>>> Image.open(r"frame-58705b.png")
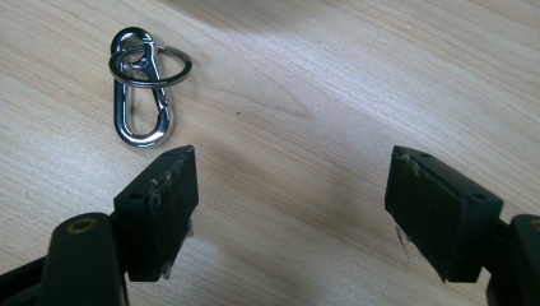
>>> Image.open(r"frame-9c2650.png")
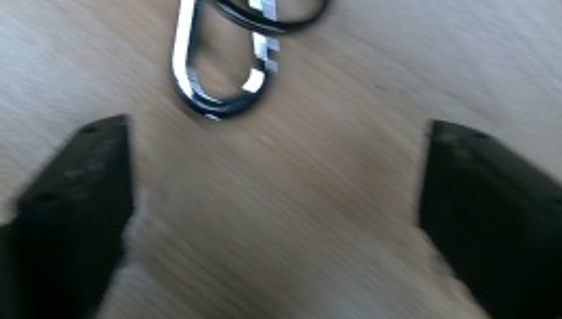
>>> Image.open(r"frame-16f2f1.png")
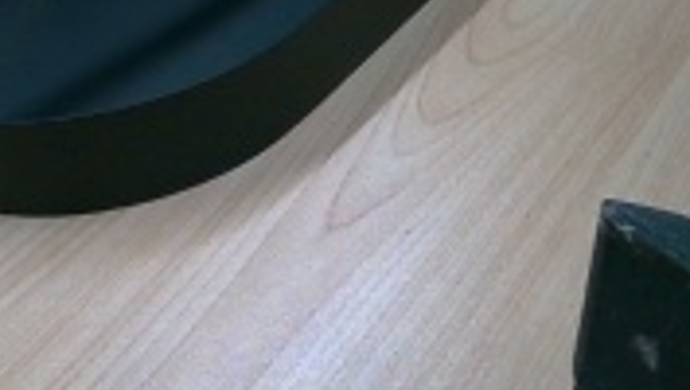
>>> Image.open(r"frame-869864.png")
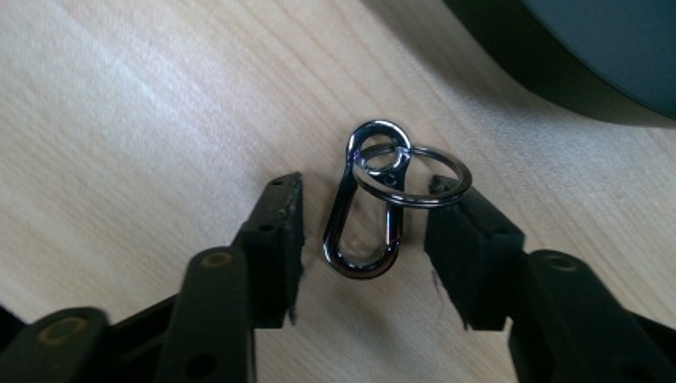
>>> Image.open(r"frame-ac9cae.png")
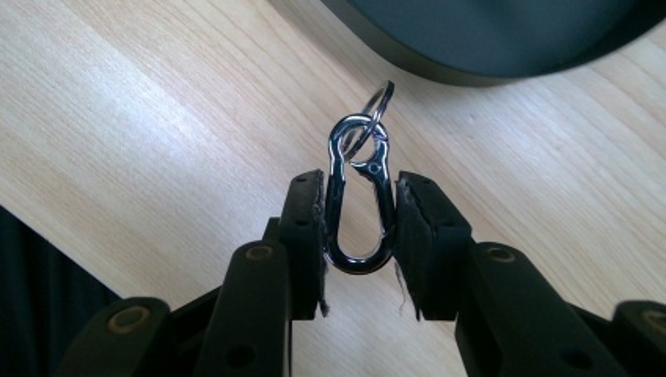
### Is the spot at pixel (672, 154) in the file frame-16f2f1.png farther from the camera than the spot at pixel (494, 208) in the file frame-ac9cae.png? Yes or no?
yes

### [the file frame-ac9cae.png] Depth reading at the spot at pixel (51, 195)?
~157 mm

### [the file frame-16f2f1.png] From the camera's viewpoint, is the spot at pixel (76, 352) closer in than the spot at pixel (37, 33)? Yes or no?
yes

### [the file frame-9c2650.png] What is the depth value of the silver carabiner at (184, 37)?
~106 mm

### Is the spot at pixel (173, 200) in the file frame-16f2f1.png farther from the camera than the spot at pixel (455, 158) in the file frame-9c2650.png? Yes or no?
yes

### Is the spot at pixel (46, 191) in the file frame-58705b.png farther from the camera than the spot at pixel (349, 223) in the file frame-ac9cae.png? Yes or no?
no

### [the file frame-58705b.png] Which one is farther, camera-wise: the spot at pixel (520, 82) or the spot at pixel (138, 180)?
the spot at pixel (520, 82)

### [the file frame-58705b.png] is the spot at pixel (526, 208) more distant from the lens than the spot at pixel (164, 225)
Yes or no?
yes

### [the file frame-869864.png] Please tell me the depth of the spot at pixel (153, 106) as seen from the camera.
~101 mm

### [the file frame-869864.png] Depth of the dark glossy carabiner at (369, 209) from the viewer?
~108 mm

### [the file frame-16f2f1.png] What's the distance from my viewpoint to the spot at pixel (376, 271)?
~193 mm

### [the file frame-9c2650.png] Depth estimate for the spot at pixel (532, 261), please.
~68 mm

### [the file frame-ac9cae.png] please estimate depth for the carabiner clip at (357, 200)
~157 mm

